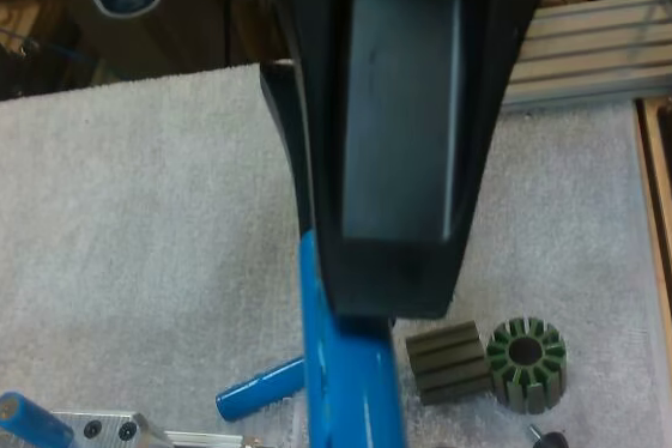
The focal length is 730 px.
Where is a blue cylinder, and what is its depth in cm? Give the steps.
Location: (16, 413)
Edge pixels: (23, 439), (41, 408)
Size in pixels = √((41 - 23)² + (439 - 408)²) = 36 px
Actual size ≈ 1.7 cm
Depth = focal length × actual size / size in pixels = 730 × 1.7 / 36 = 34.5 cm
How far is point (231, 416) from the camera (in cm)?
43.9
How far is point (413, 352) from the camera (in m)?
0.40
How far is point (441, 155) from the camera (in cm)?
13.4
